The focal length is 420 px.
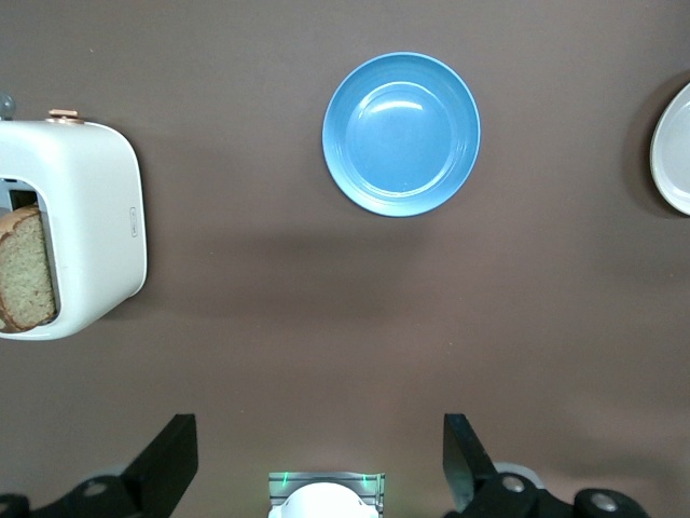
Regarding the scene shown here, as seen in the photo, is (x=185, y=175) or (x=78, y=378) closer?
(x=185, y=175)

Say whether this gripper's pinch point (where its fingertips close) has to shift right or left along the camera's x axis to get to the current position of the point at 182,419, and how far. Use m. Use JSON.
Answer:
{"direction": "left", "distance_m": 0.047}

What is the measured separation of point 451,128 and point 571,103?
0.538ft

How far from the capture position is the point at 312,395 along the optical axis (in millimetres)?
656

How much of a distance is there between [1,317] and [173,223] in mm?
239

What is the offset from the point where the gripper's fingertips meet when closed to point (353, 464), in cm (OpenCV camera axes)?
(1.7, 27.4, 53.3)

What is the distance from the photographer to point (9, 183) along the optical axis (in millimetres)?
398

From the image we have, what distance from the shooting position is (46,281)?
1.377 feet

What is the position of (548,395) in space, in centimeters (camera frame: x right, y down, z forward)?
(32.1, 21.2, 66.8)

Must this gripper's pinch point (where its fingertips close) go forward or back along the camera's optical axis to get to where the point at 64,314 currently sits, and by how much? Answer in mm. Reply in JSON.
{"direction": "forward", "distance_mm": 267}

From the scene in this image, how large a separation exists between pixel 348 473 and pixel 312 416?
0.13m

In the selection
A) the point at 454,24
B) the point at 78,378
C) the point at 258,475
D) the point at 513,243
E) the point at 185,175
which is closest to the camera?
the point at 454,24

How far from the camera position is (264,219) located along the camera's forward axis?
0.57m

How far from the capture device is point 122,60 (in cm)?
51.2

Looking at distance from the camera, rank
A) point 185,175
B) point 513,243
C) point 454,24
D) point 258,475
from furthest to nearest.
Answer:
point 258,475
point 513,243
point 185,175
point 454,24

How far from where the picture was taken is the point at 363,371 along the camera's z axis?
2.123 feet

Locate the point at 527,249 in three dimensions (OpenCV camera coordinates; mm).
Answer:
(257, -20, 598)

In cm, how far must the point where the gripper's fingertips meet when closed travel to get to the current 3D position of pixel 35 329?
42.1

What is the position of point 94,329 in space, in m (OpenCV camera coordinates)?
(-0.376, 0.098, 0.613)

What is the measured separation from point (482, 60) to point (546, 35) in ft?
0.27

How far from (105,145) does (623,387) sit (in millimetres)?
821

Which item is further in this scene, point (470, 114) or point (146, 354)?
point (146, 354)

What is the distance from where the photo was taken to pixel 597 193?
577 millimetres

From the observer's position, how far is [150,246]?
1.901 ft

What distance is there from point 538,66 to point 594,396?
0.51 meters

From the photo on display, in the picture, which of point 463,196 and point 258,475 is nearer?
point 463,196

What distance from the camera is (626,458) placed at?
0.71 m
